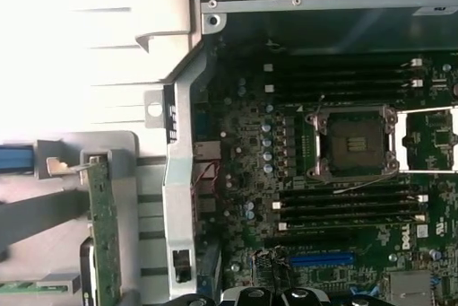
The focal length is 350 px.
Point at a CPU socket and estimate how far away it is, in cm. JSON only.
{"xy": [354, 136], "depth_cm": 36.0}
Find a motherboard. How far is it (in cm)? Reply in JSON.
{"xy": [341, 166], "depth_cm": 36.0}
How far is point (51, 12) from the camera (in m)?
0.365
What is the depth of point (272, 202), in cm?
36.0
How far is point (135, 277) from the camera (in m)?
0.377
